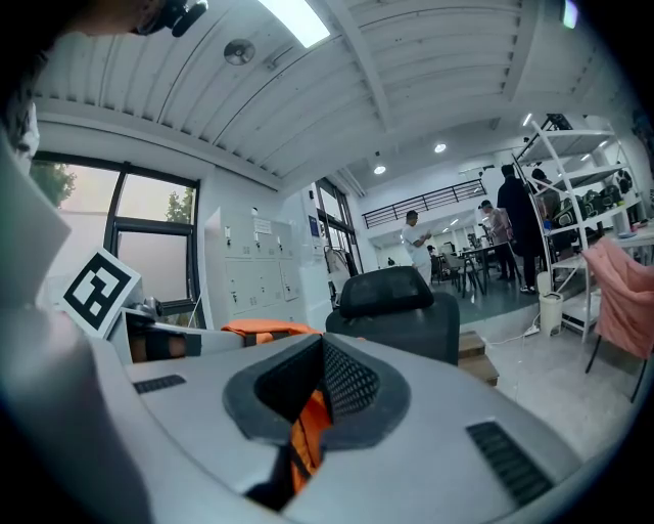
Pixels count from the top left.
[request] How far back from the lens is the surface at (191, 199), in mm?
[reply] 1505 millimetres
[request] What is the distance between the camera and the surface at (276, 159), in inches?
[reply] 77.7 inches
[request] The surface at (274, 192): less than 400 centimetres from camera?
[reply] yes
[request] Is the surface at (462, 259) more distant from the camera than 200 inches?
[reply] no
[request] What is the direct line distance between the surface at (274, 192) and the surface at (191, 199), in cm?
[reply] 127.4 centimetres
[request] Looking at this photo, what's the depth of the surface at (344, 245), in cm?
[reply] 500.0 centimetres
